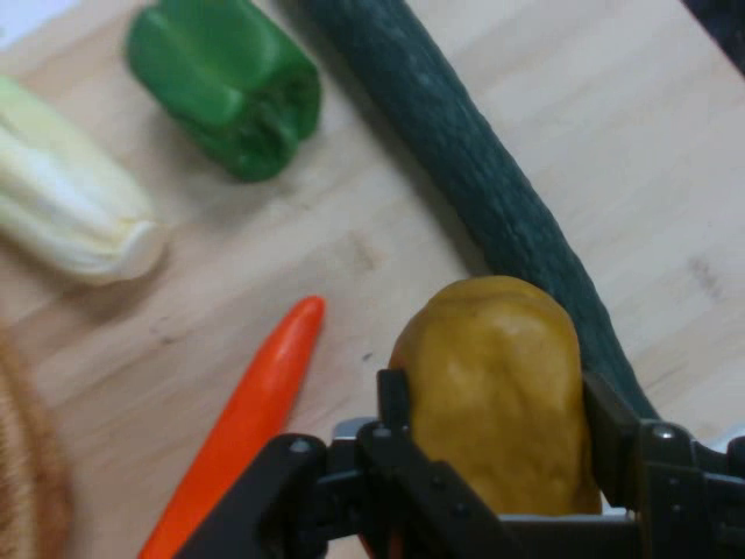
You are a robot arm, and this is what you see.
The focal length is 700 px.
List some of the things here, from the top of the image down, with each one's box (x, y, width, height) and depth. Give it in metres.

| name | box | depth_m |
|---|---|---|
| green bell pepper | [127, 0, 193, 181] | 0.290 |
| dark green cucumber | [300, 0, 358, 418] | 0.312 |
| orange carrot | [139, 296, 186, 263] | 0.303 |

